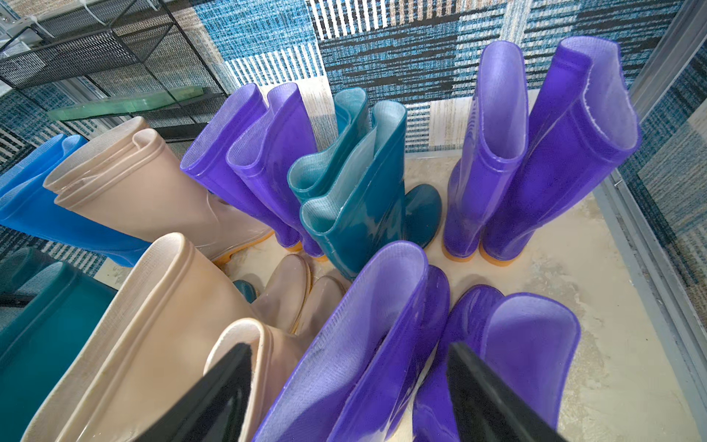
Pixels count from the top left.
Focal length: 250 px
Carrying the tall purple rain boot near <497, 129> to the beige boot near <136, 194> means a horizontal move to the left in the frame.
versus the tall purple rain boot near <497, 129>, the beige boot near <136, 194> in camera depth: farther
